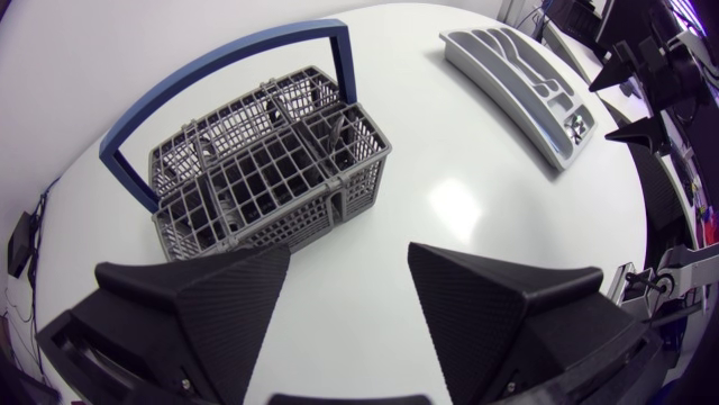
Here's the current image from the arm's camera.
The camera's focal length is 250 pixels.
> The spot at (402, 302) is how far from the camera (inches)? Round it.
10 in.
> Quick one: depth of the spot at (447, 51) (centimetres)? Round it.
45 cm.
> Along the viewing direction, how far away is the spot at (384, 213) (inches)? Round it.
12 in.
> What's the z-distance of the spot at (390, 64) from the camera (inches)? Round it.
18 in.
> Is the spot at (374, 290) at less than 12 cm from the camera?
No.
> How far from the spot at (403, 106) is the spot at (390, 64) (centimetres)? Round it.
12 cm.
